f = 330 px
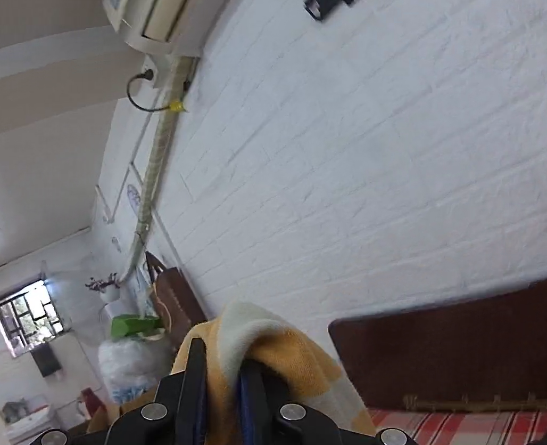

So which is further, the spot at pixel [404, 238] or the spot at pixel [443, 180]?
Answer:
The spot at pixel [404, 238].
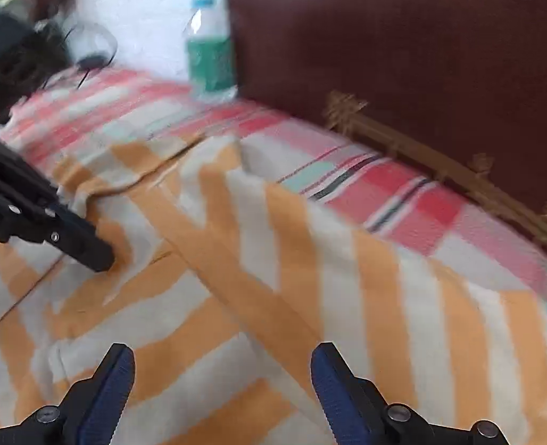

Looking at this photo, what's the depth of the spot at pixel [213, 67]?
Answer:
Roughly 39.7 cm.
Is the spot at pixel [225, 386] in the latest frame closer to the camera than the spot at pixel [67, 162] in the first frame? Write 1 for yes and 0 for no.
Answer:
1
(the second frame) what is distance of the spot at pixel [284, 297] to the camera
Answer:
Roughly 17.6 cm.
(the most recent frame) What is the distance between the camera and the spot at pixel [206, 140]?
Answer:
Roughly 28.3 cm.
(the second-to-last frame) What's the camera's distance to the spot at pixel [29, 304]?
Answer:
Roughly 211.1 cm.
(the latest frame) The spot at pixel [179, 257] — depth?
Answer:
Roughly 20.0 cm.
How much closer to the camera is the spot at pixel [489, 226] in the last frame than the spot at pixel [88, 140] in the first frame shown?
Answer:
122.5 cm.
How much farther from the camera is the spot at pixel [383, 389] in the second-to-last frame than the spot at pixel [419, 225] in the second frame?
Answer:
46.2 cm.
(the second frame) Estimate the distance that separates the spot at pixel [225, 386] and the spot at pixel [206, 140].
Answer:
Roughly 21.1 cm.
